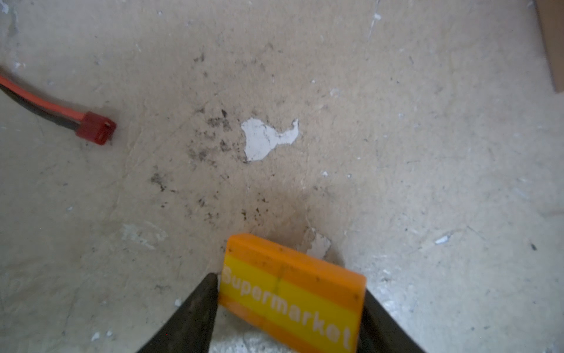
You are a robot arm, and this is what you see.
If the orange block at 296,296 and the red plug at 97,129 traded places, would the orange block at 296,296 end up to the left or right of the red plug at 97,129? Format: JSON -> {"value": "left"}
In the camera image, is it false that the orange block at 296,296 isn't on the red plug at 97,129's left? Format: JSON -> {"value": "no"}
Which is safer from a crop that removes the top part of the photo, the orange block at 296,296 or the red plug at 97,129? Format: JSON -> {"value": "the orange block"}
